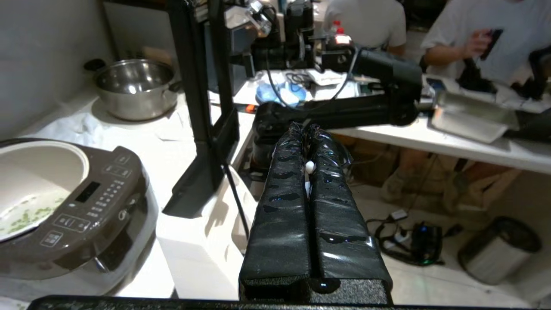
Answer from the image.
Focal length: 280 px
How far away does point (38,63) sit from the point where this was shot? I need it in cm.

80.0

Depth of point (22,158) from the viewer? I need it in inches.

21.6

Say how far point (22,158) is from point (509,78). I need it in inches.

59.9

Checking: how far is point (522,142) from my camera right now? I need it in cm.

86.4

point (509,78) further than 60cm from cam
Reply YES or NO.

YES

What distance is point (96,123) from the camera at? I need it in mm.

877

